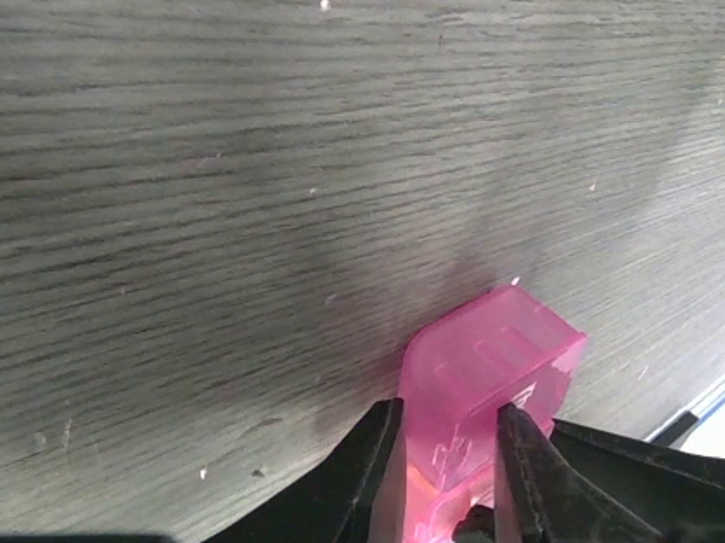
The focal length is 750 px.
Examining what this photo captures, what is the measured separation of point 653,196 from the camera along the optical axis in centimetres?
19.9

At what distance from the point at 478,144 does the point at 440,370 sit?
4.4 centimetres

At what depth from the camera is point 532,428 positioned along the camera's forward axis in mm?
120

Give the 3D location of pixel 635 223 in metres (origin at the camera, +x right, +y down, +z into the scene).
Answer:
(0.076, -0.013, 0.202)

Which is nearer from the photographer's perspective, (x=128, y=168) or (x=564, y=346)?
(x=128, y=168)

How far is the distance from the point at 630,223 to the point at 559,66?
0.083 meters

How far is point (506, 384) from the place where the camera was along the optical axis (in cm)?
13.9

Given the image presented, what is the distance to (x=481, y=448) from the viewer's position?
0.149 meters

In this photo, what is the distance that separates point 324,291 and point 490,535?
78mm

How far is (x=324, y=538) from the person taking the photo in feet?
0.254

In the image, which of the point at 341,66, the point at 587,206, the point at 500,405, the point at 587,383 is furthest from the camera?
the point at 587,383

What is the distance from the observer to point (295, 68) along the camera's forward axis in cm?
9.1

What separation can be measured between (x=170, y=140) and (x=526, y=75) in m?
0.064

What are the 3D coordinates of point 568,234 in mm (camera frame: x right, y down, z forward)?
(49, -9, 174)

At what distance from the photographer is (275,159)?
0.097m

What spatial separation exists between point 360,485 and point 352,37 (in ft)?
0.184

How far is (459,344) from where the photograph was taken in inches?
5.78

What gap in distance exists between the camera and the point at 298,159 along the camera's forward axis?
100mm

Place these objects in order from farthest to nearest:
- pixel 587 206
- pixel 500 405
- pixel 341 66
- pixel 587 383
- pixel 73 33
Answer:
1. pixel 587 383
2. pixel 587 206
3. pixel 500 405
4. pixel 341 66
5. pixel 73 33

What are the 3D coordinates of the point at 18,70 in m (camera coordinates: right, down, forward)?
(-0.030, -0.017, 0.070)

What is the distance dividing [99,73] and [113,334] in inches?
1.33

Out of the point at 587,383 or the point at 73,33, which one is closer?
the point at 73,33

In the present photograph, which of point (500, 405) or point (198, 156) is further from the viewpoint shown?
point (500, 405)
